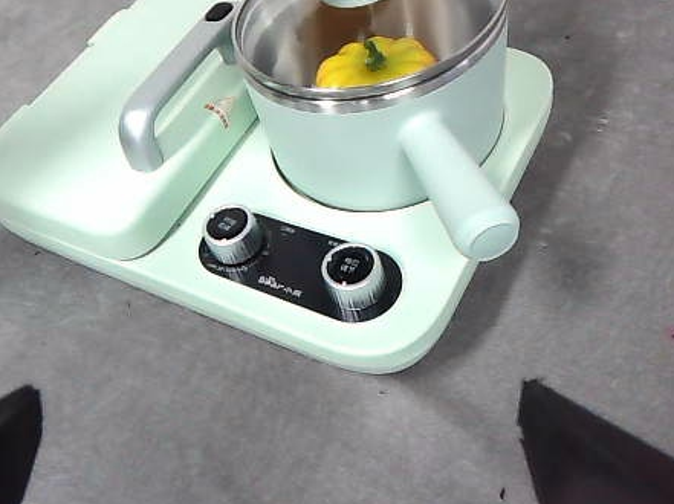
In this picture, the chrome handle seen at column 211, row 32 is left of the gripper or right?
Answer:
Left.
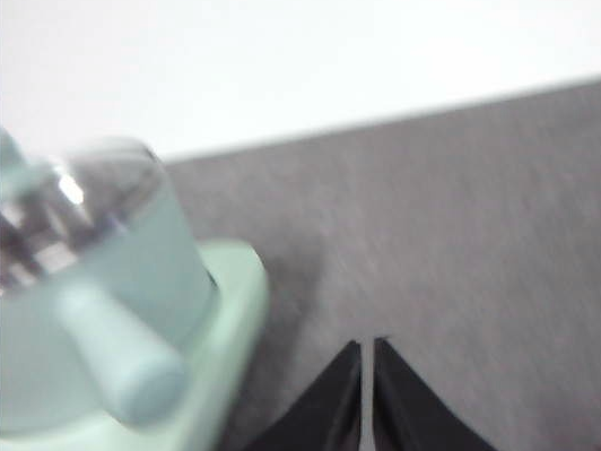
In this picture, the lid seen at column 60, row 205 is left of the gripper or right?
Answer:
Left.
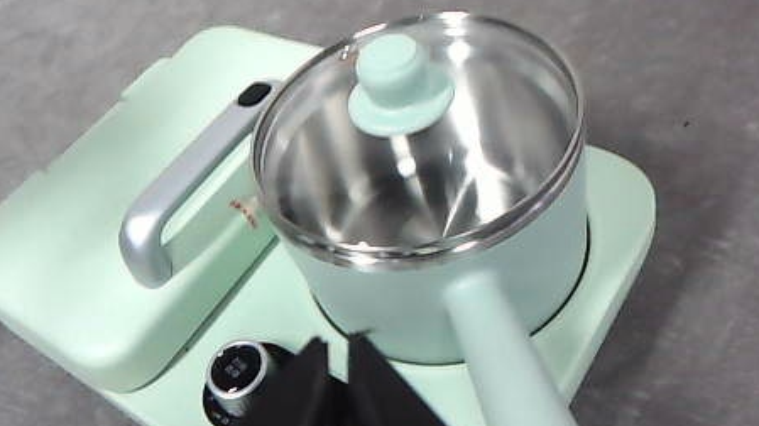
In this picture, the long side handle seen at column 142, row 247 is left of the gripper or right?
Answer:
Left.
